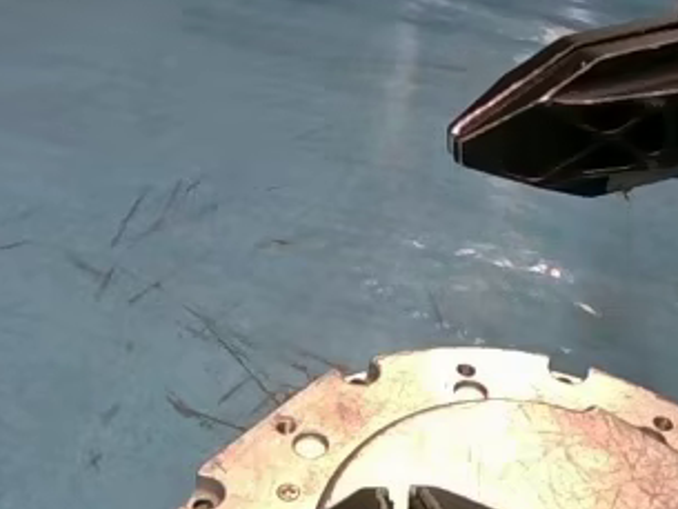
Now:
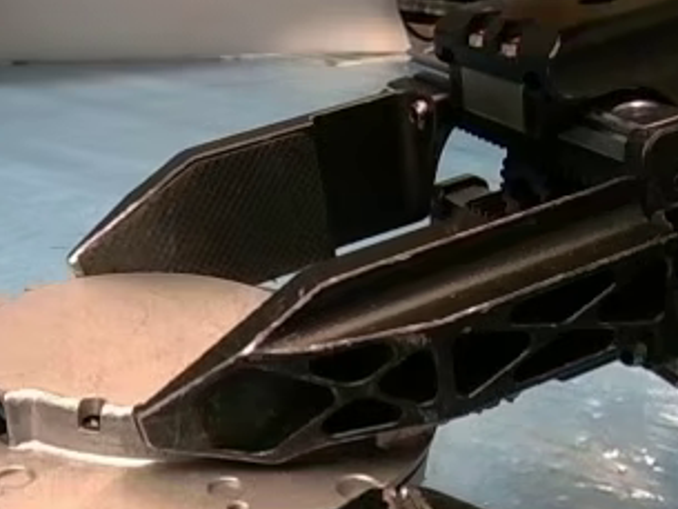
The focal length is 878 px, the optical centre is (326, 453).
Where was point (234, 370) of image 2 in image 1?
moved
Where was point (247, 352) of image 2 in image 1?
moved
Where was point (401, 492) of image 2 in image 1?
on the gripper
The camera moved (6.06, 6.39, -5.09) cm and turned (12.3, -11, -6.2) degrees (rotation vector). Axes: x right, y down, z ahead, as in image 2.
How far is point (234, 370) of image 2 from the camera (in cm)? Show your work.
In image 1: it moved, so can't triangulate
Depth ≈ 11.4 cm
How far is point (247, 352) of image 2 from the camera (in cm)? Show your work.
In image 1: it moved, so can't triangulate
Depth ≈ 11.3 cm
